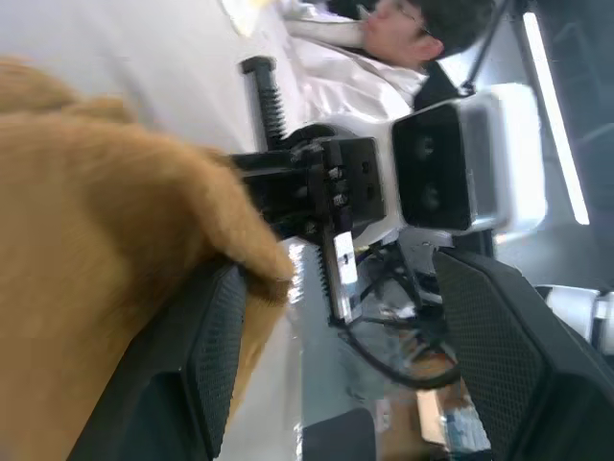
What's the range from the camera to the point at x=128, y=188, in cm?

7.6 centimeters

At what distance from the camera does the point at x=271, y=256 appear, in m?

0.093 meters

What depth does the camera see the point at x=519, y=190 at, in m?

0.108 meters

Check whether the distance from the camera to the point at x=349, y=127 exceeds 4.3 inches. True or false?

true

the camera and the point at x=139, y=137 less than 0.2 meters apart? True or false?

true

